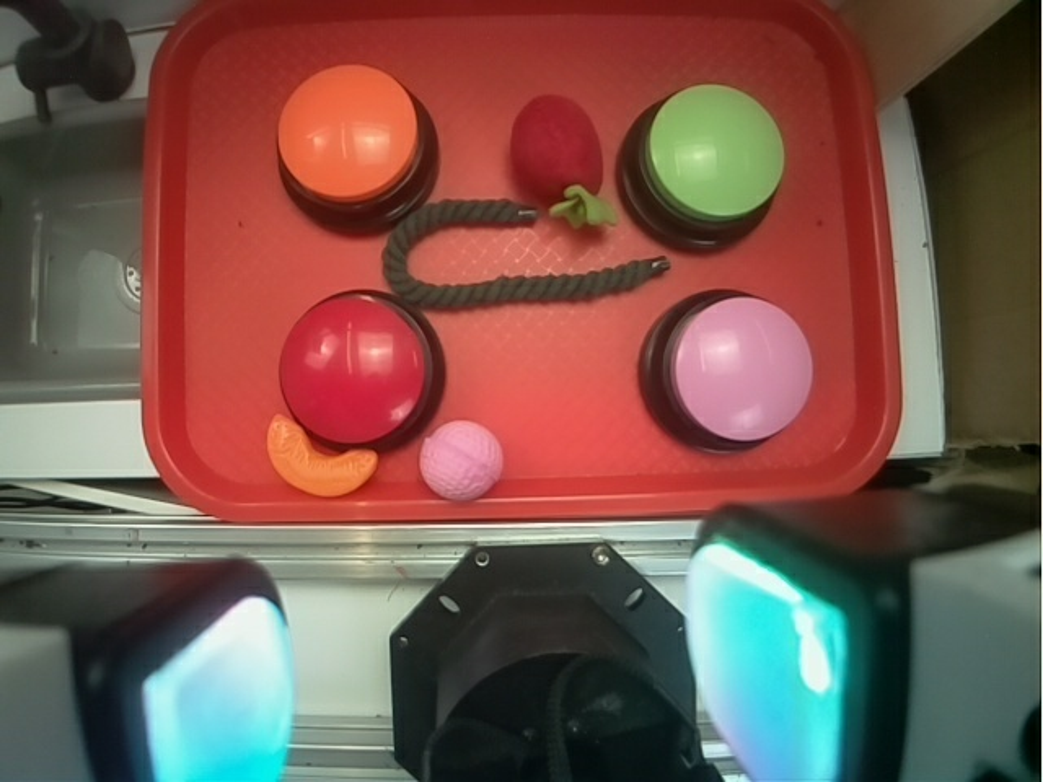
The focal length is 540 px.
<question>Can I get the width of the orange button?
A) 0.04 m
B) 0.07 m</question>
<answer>B</answer>
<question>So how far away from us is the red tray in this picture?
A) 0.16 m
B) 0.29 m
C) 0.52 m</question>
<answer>B</answer>
